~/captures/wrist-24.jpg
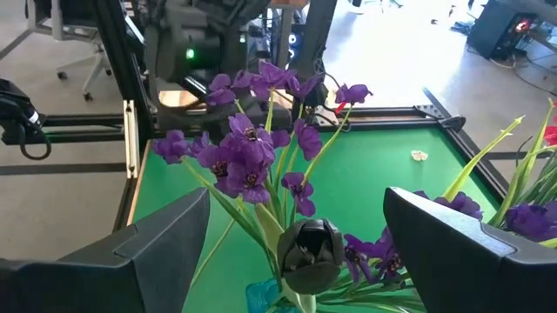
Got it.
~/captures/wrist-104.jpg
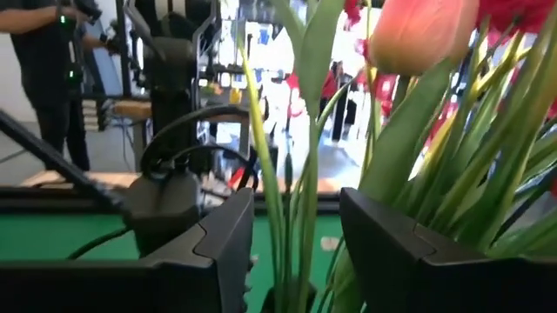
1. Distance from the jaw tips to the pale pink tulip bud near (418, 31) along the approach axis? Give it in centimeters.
Estimated 1.0cm.
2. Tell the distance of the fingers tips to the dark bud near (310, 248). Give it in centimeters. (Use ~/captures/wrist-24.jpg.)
About 4.0cm.
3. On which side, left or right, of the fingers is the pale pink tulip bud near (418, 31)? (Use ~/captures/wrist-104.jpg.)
Easy: right.
